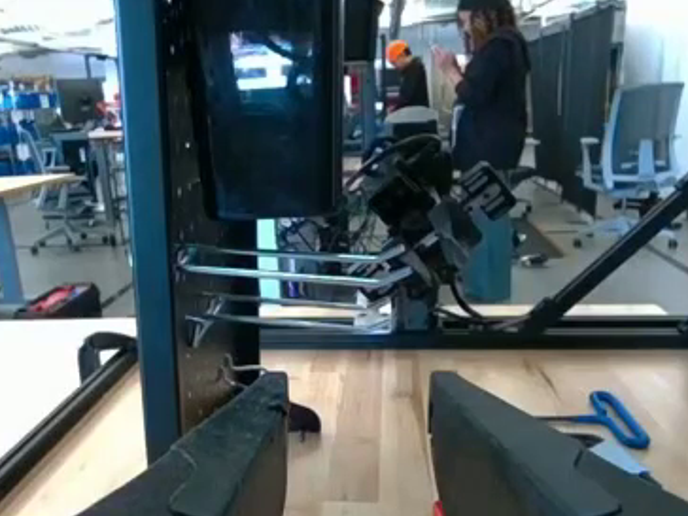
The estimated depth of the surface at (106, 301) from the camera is 148 inches.
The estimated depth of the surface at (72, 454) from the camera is 22 inches.
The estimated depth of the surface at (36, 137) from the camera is 192 inches.
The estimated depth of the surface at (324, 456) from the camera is 22 inches.
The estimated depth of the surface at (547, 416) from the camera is 24 inches.
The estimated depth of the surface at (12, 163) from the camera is 181 inches.
